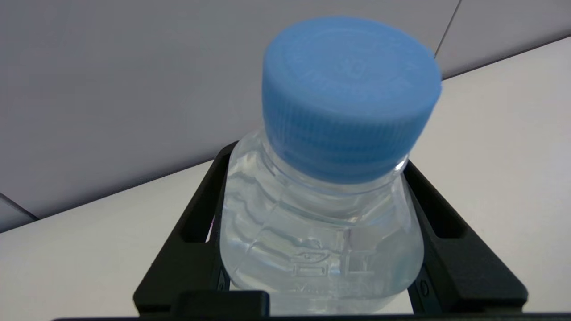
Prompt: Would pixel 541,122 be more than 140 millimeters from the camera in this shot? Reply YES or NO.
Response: YES

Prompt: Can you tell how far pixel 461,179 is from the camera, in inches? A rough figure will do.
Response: 10

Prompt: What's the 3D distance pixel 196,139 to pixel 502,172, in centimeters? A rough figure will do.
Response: 28

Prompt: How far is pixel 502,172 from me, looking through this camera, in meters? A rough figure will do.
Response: 0.27

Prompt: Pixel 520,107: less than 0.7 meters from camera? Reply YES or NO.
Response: YES

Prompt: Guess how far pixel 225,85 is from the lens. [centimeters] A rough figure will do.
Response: 22

